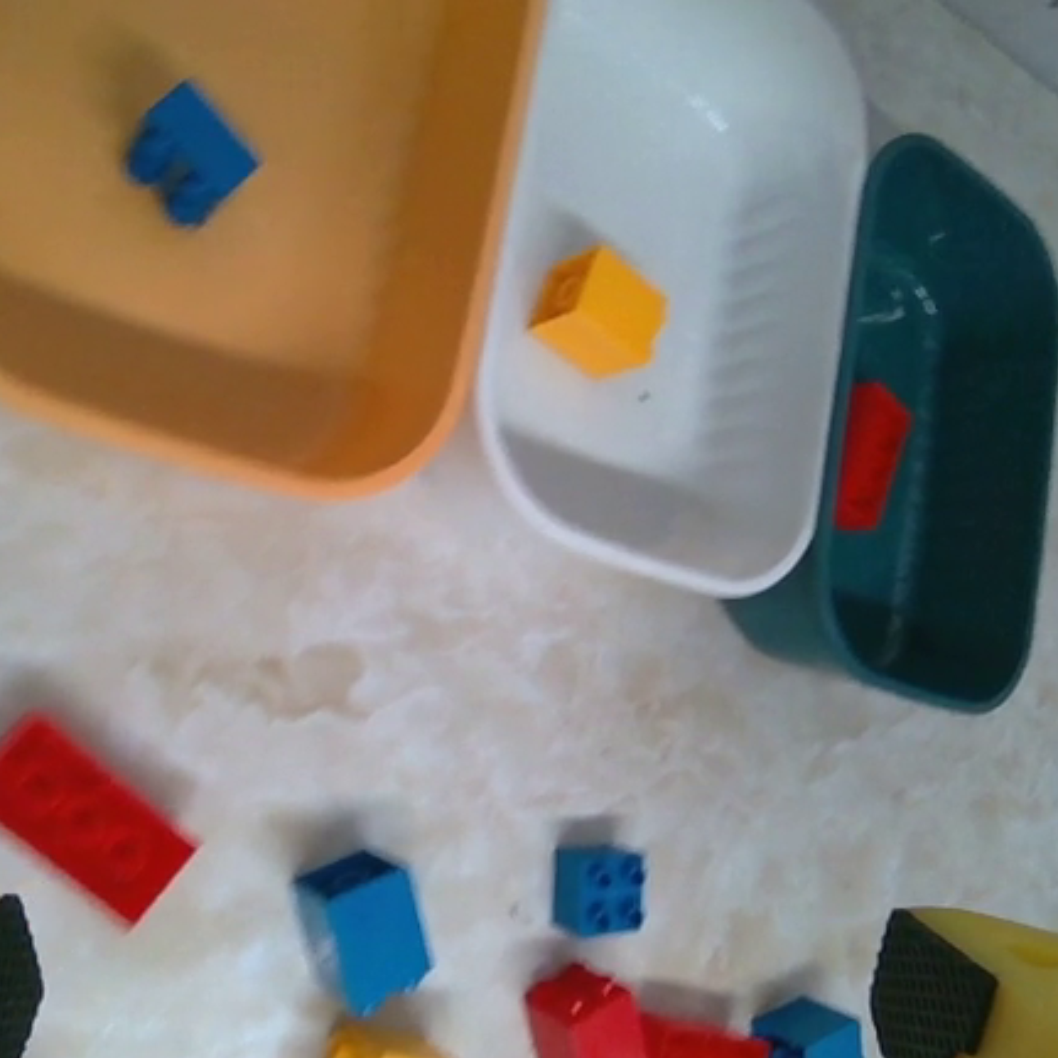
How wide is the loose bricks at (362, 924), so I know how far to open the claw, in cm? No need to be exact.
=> Around 4 centimetres
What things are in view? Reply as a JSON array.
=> ["orange bin", "white bin", "dark teal bin", "blue bricks", "red bricks", "yellow bricks", "gripper fingers", "pale mottled surface"]
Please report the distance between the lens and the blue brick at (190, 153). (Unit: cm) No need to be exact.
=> Around 29 centimetres
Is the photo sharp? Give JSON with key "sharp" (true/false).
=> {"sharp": false}
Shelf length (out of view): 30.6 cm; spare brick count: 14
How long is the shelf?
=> The shelf is 30.6 cm long.
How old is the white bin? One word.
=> Unknown
